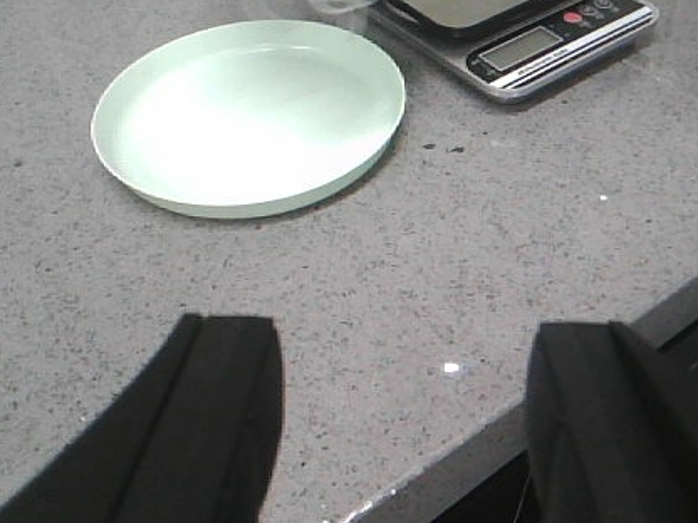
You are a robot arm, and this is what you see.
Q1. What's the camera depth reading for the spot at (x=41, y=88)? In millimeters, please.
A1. 552 millimeters

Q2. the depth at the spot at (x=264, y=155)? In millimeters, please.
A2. 475 millimeters

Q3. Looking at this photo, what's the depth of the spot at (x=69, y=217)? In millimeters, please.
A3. 460 millimeters

